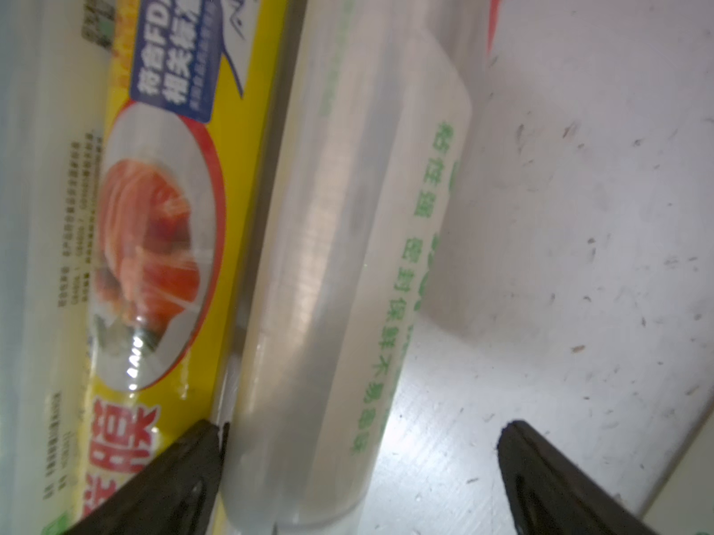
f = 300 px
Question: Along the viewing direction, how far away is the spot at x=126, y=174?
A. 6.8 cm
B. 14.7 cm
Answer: A. 6.8 cm

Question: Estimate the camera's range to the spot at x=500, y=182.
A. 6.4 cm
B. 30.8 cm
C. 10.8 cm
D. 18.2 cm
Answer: C. 10.8 cm

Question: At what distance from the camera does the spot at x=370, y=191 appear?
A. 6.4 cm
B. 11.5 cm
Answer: A. 6.4 cm

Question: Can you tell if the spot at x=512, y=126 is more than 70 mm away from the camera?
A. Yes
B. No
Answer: A. Yes

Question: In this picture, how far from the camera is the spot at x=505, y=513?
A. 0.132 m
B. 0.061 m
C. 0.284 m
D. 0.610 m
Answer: A. 0.132 m

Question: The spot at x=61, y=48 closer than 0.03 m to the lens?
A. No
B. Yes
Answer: A. No

